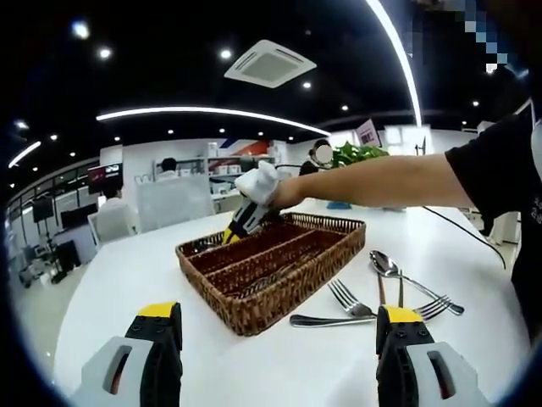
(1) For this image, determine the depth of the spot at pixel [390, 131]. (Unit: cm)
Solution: Estimated at 367.7 centimeters.
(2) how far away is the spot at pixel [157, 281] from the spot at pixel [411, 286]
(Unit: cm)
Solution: Looks like 43.9 centimeters.
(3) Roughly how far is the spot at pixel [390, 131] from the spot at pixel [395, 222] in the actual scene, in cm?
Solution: It comes to 469.9 centimeters.
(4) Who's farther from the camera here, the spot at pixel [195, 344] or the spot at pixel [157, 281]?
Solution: The spot at pixel [157, 281] lies farther out.
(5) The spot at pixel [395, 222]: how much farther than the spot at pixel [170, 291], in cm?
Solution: Something like 28.2 centimeters.
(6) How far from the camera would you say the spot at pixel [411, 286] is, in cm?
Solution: The depth is 20.2 centimeters.
